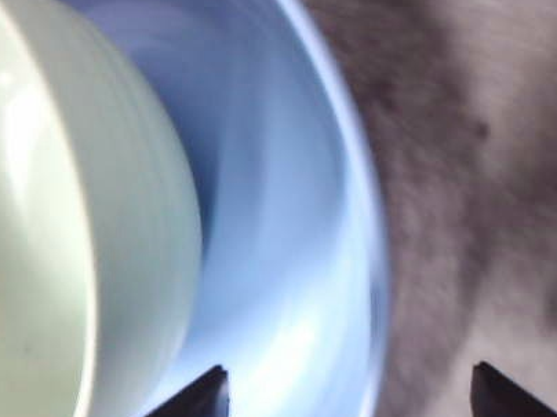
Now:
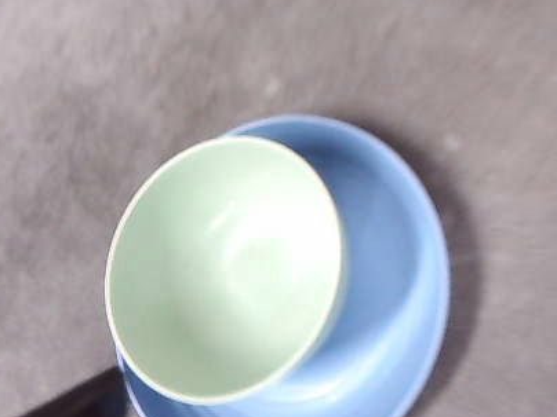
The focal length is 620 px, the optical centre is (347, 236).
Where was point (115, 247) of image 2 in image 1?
out of view
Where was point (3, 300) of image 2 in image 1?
out of view
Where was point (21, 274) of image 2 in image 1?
out of view
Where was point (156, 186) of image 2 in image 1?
out of view
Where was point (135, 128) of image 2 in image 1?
out of view
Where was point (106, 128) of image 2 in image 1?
out of view
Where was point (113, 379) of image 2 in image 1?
on the gripper
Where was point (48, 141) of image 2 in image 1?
out of view
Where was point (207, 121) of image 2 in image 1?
out of view
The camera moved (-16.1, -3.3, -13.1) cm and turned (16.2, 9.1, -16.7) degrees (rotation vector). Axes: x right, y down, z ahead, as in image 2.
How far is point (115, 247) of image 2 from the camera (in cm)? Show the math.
Same point in image 1: out of view, so can't triangulate
Depth by eye ≈ 33.3 cm
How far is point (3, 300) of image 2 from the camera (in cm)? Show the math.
Same point in image 1: out of view, so can't triangulate
Depth by eye ≈ 43.1 cm
